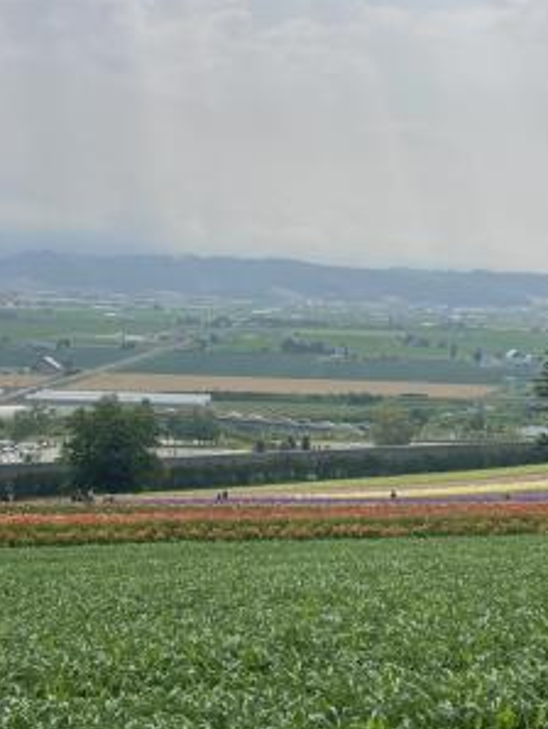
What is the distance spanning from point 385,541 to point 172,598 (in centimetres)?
1603

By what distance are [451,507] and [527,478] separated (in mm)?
37787

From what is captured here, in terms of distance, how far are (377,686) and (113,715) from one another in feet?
6.92

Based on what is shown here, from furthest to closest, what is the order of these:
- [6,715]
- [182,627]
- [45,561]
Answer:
[45,561] → [182,627] → [6,715]

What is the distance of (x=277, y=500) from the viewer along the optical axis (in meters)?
60.9

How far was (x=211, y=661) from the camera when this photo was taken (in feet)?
41.1

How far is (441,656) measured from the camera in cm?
1192

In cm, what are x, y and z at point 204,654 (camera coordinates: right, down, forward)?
(-69, 289, 1292)

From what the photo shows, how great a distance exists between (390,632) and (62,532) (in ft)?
82.8

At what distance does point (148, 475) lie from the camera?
74.3 metres

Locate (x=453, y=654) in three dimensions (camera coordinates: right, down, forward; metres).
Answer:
(1.68, 2.72, 11.98)

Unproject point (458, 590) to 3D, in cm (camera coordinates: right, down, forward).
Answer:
(264, 325, 1832)

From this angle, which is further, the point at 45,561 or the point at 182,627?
the point at 45,561

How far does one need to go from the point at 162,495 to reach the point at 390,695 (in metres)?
62.2

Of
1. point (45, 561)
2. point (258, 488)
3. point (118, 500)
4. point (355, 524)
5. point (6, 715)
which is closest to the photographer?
point (6, 715)

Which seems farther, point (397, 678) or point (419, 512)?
point (419, 512)

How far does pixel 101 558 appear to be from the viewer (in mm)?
30792

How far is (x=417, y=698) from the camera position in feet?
32.5

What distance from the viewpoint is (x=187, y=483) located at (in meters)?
78.8

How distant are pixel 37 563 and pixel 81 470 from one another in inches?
1693

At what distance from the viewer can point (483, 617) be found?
14624mm

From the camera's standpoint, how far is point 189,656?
12858 millimetres
